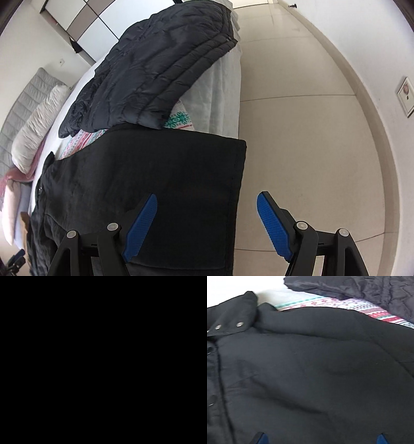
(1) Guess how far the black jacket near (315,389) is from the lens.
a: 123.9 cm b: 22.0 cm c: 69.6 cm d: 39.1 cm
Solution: b: 22.0 cm
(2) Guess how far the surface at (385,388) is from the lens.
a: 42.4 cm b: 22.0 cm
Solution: b: 22.0 cm
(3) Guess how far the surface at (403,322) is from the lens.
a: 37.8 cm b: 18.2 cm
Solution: a: 37.8 cm
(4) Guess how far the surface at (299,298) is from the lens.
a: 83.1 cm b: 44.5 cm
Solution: b: 44.5 cm
